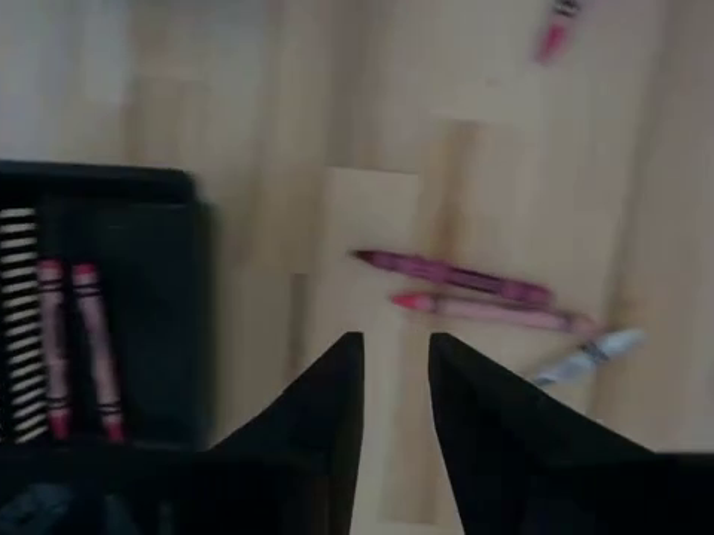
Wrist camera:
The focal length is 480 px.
Q: Determine whether the gripper fingers lie to the left or right of the magenta crayon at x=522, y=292 in image coordinates.
A: Left
Q: Is it at most 50 cm in a straight line from the gripper's fingertips to the black basket at x=6, y=213? (yes/no)
A: Yes
